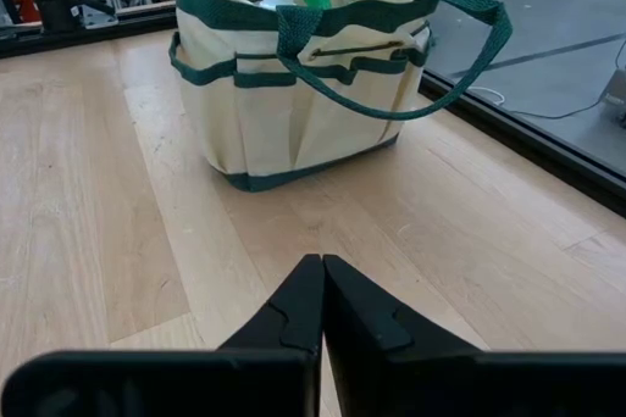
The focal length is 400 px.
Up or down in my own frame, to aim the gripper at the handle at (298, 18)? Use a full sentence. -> To aim directly at the handle at (298, 18), the end effector must shift, in its own frame, up.
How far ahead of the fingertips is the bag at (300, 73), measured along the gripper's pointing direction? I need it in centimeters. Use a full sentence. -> Along the gripper's pointing direction, the bag at (300, 73) lies ahead of the fingertips by 13.1 cm.
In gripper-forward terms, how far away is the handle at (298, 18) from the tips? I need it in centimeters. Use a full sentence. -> Ignoring sideways offset, the handle at (298, 18) is ahead of the fingertips along the approach axis by 13.6 cm.
